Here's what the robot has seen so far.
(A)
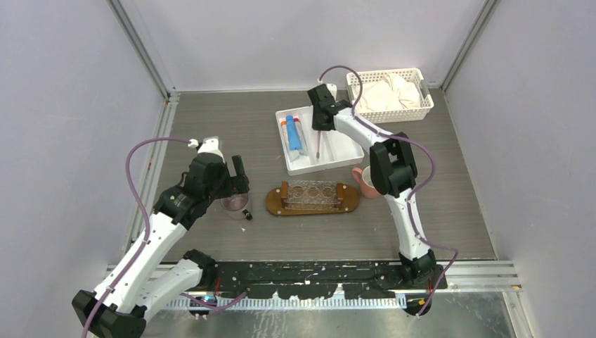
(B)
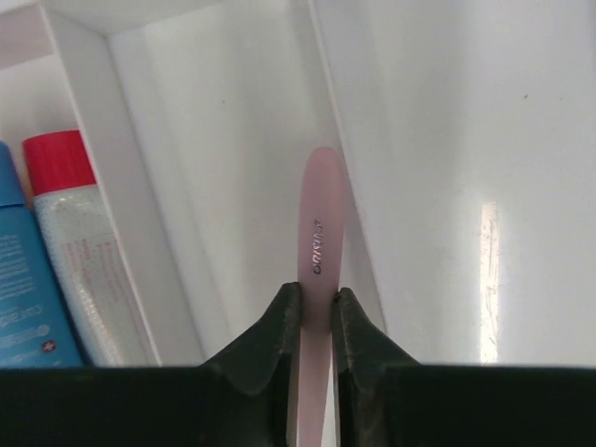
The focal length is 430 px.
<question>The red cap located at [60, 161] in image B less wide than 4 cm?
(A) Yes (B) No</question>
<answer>A</answer>
